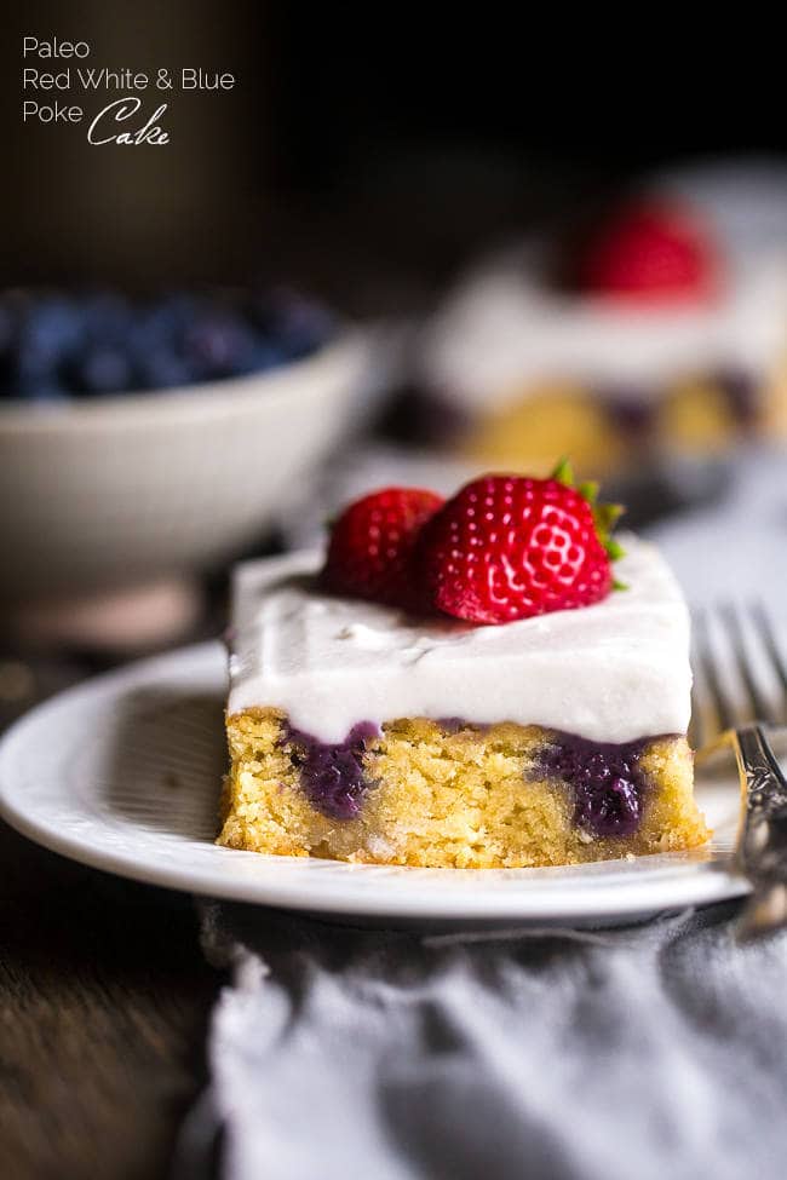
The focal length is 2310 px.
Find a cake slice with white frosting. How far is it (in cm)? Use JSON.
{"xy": [459, 720], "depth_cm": 33.6}
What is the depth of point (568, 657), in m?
0.331
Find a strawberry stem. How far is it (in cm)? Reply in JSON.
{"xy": [598, 511], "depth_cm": 36.6}
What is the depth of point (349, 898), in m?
0.304
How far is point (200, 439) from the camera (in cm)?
46.8
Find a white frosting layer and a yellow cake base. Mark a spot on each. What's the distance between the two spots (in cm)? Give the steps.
White frosting layer: at (461, 660), depth ≈ 33.3 cm
Yellow cake base: at (443, 800), depth ≈ 34.0 cm
Difference across the image ≈ 2.1 cm
Depth difference = 34.0 − 33.3 = 0.7 cm
Straight-line distance = √(difference across the image² + depth difference²) = √(2.1² + 0.7²) = 2.2 cm
